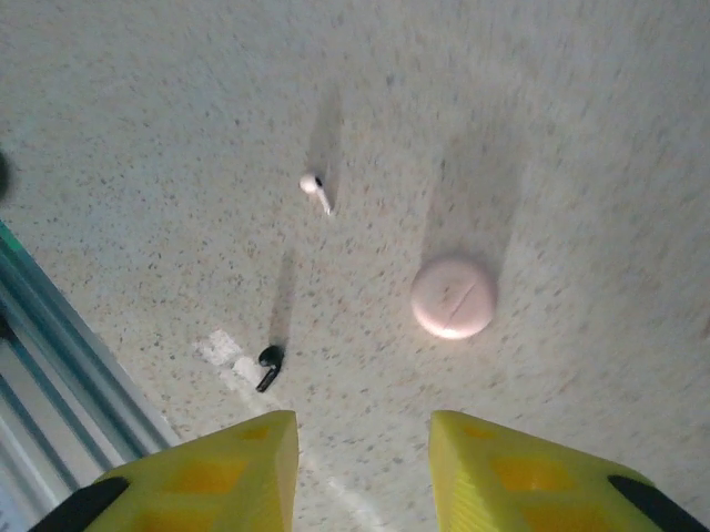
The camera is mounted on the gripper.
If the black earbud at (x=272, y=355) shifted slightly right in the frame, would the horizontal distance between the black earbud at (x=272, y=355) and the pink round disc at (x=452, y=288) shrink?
yes
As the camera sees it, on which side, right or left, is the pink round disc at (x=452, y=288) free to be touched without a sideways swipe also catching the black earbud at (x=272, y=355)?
right
